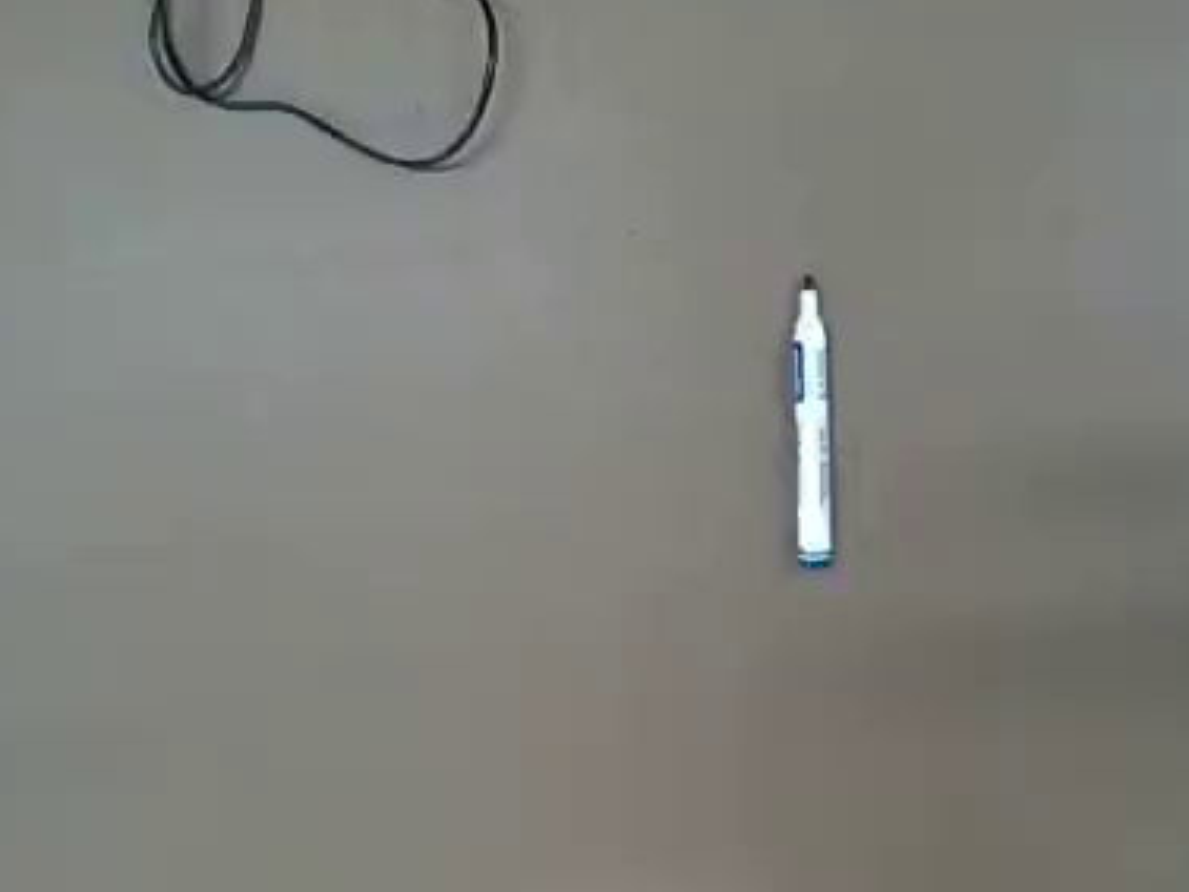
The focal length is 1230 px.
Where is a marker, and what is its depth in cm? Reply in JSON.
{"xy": [808, 329], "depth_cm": 57.0}
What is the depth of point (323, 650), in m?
0.613
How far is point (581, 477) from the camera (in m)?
0.593
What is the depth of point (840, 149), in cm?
56.3
